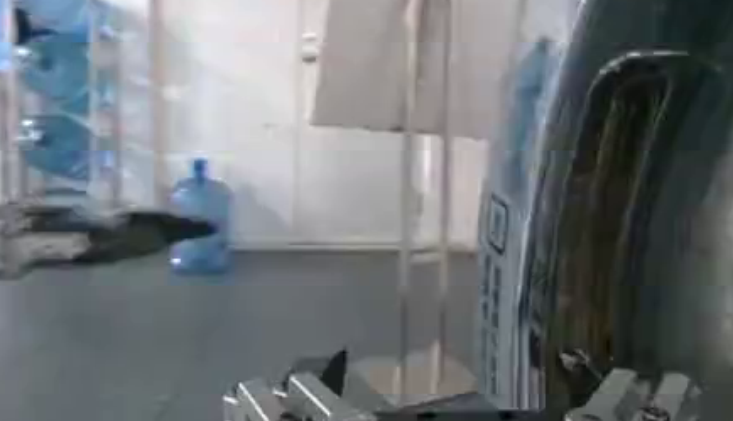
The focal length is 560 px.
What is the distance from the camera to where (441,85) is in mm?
1267

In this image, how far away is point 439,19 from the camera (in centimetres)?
122.4

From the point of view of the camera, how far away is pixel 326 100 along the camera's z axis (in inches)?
48.77

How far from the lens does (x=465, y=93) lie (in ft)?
4.21

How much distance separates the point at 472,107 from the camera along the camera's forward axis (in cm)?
129.7

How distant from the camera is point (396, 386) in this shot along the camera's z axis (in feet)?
4.44

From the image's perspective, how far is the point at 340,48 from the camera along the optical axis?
120.8 cm
